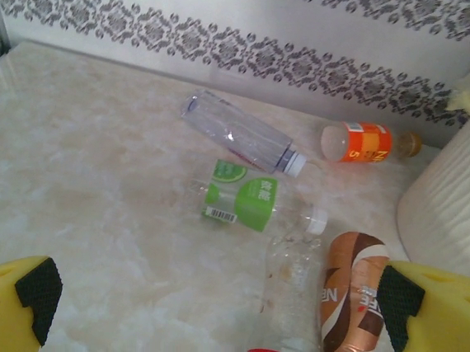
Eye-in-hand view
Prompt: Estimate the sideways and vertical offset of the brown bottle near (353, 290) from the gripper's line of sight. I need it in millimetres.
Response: right 125 / down 169

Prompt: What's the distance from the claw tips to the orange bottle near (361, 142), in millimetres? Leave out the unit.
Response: 401

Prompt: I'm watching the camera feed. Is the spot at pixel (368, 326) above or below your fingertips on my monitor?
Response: below

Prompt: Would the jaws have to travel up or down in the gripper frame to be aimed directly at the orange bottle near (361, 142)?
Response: down

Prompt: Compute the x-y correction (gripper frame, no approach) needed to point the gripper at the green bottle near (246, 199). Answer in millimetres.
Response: right 30 / down 120

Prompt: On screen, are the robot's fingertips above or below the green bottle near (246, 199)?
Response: below

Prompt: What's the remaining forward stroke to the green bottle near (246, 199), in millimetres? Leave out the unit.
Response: 220

